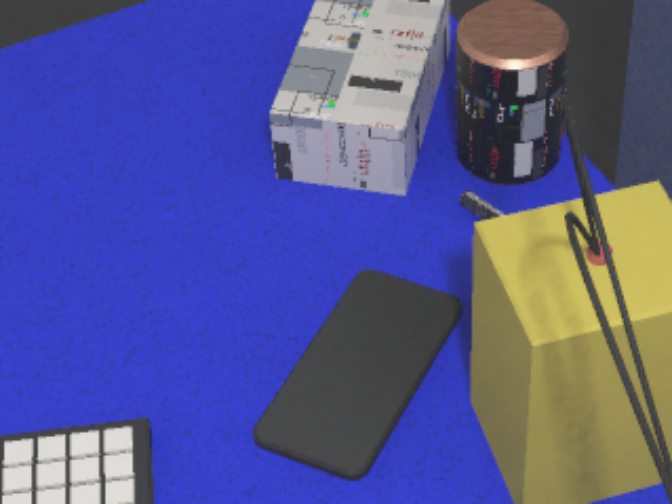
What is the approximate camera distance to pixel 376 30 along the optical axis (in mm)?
1127

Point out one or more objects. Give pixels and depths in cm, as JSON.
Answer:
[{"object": "phone", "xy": [359, 374], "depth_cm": 97.7}, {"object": "box", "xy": [363, 83], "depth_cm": 108.8}, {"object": "can", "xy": [510, 91], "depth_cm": 103.4}]

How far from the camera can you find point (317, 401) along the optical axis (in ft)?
3.163

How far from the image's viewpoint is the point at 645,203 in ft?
2.815

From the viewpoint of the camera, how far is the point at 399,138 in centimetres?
106.0

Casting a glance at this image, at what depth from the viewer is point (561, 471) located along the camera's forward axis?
878mm

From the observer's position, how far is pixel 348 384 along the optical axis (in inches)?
38.27

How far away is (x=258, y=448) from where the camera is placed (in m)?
0.953

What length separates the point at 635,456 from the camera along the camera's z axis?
888 millimetres
